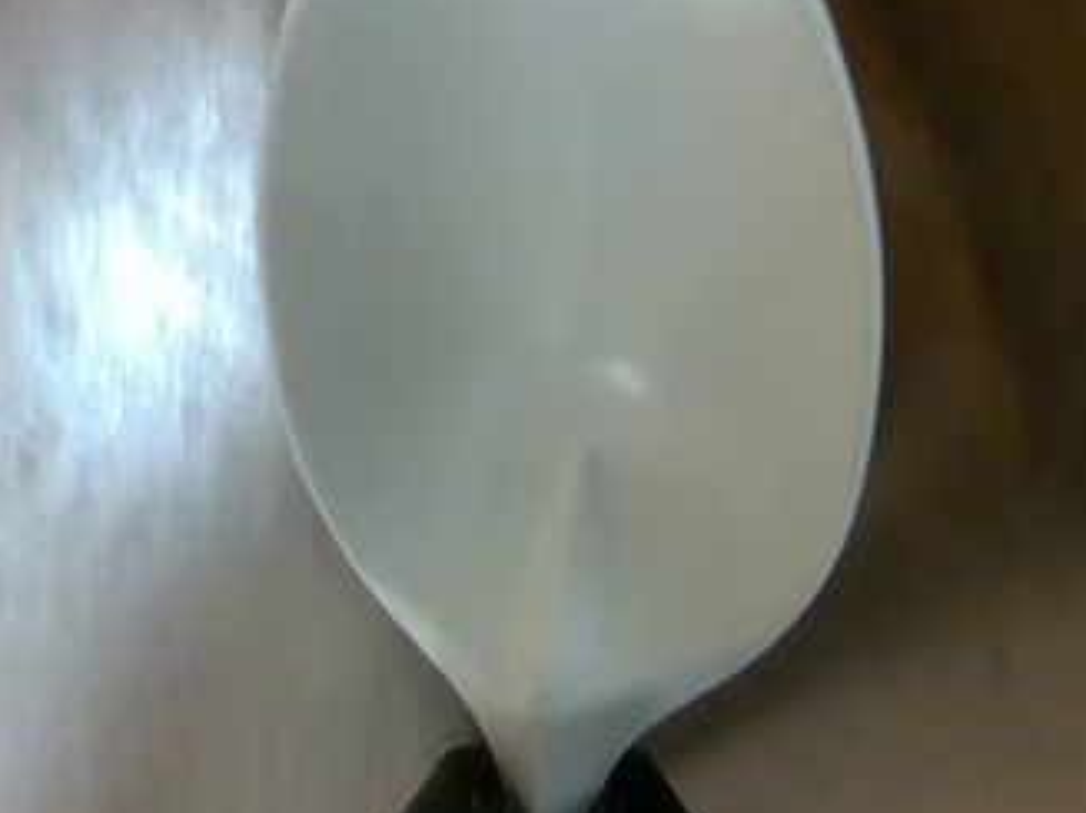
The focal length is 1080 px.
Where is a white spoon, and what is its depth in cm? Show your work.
Location: (572, 223)
Edges: (287, 419), (871, 419)
Apparent size = 871 - 287 = 584 px
Actual size ≈ 4.1 cm
Depth = focal length · actual size / apparent size = 1080 · 4.1 / 584 = 7.6 cm
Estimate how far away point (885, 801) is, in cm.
10.3
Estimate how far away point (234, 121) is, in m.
0.07
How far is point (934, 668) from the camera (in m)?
0.09
